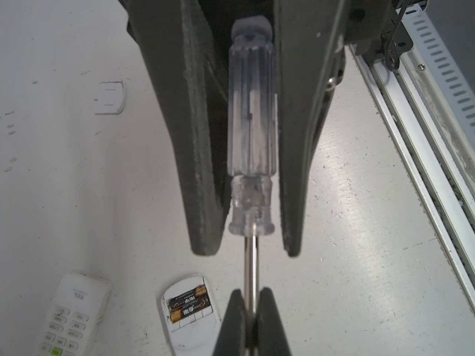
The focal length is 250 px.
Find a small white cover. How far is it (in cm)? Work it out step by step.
Location: (110, 97)
Opposite edges: (110, 81), (110, 114)
Size in the image = 114 - 81 = 33 px
True size ≈ 4.9 cm
Depth = focal length · true size / size in the image = 250 · 4.9 / 33 = 37.1 cm
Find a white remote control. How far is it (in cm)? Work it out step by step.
Location: (192, 335)
Opposite edges: (165, 327), (217, 313)
Size in the image = √((217 - 165)² + (327 - 313)²) = 54 px
True size ≈ 6.1 cm
Depth = focal length · true size / size in the image = 250 · 6.1 / 54 = 28.2 cm
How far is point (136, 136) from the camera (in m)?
0.35
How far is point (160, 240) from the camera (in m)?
0.31
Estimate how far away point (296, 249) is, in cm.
7.7
